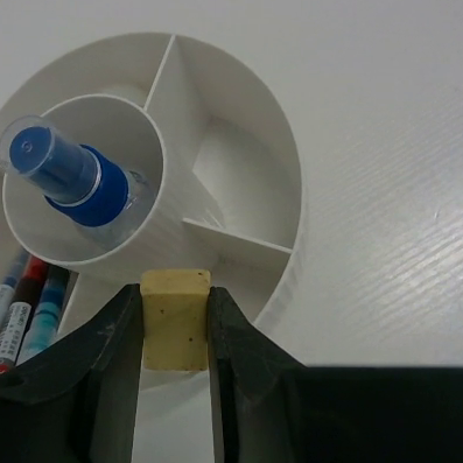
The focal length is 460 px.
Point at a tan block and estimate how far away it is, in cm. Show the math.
Pixel: (175, 317)
Edge pixels: (175, 269), (175, 371)
Size in pixels = 371 - 269 = 102 px
Actual size: about 3.1 cm
Distance from the camera = focal length * actual size / size in pixels = 460 * 3.1 / 102 = 14.0 cm
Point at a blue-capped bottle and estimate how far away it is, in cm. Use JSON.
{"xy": [67, 172], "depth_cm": 11.6}
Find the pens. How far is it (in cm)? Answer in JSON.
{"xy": [22, 317], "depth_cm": 17.1}
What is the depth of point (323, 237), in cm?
24.2
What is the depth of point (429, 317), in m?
0.220
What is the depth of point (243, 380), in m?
0.073
